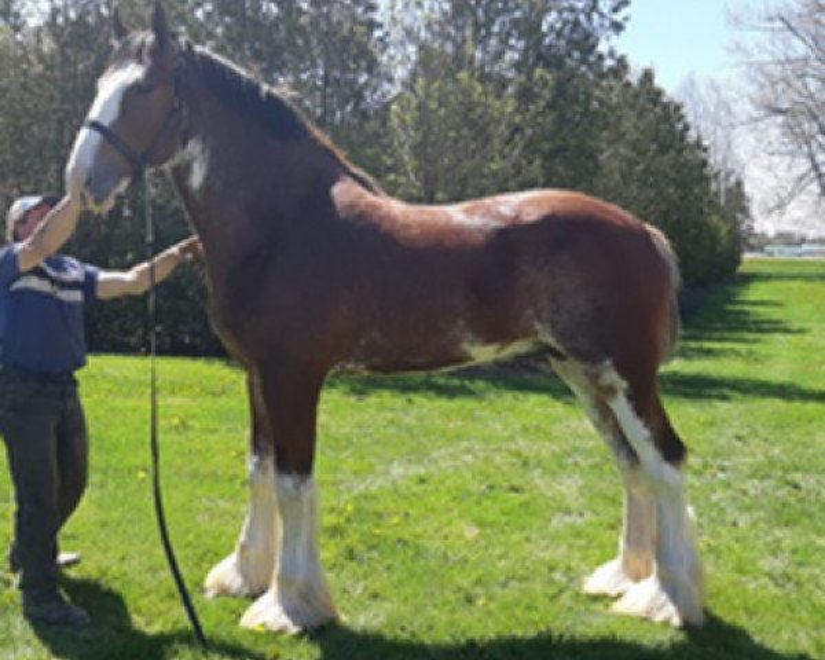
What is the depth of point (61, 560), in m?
5.254
